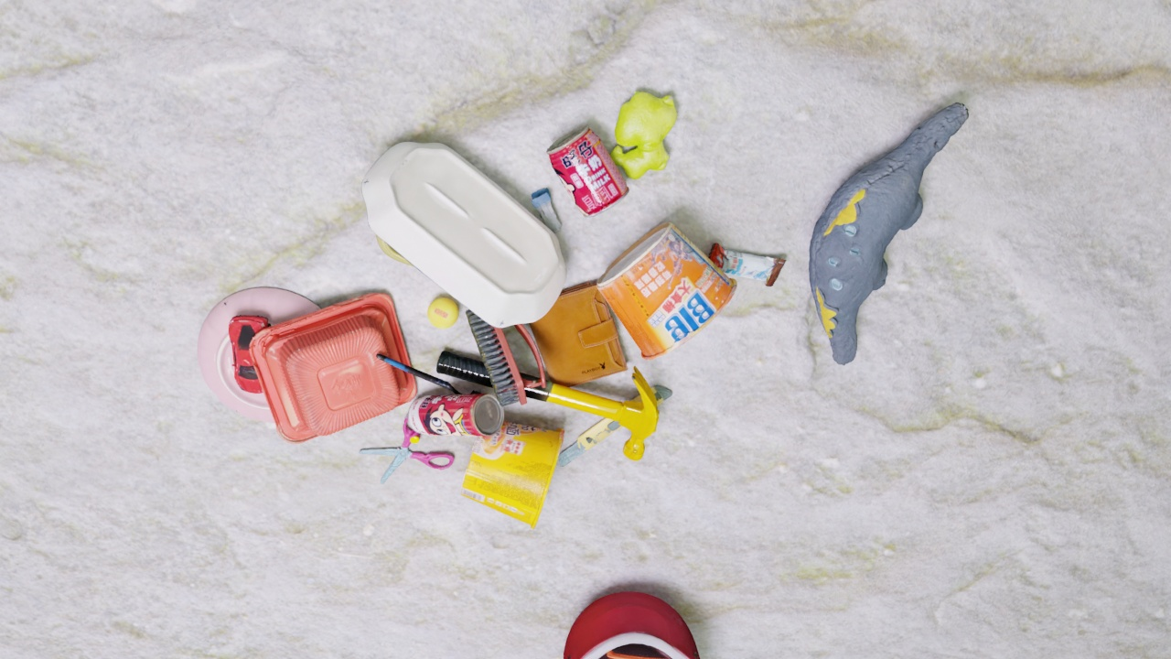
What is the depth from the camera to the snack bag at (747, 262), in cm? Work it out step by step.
Edge pixels: (709, 256), (780, 271)
True size across the line of sight ≈ 9.4 cm
Apparent size = sqrt((780 - 709)^2 + (271 - 256)^2) = 73 px
Focal length ≈ 840 px
Depth = focal length * true size / apparent size = 840 * 9.4 / 73 = 108.2 cm
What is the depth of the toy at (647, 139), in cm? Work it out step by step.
Edge pixels: (649, 92), (630, 179)
True size across the line of sight ≈ 10.8 cm
Apparent size = sqrt((649 - 630)^2 + (179 - 92)^2) = 89 px
Depth = focal length * true size / apparent size = 840 * 10.8 / 89 = 101.9 cm
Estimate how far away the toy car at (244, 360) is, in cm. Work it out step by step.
Edge pixels: (253, 315), (244, 391)
True size across the line of sight ≈ 9.6 cm
Apparent size = sqrt((253 - 244)^2 + (391 - 315)^2) = 77 px
Depth = focal length * true size / apparent size = 840 * 9.6 / 77 = 104.7 cm
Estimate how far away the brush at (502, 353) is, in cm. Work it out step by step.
Edge pixels: (469, 309), (504, 405)
True size across the line of sight ≈ 12.9 cm
Apparent size = sqrt((504 - 469)^2 + (405 - 309)^2) = 102 px
Depth = focal length * true size / apparent size = 840 * 12.9 / 102 = 106.2 cm
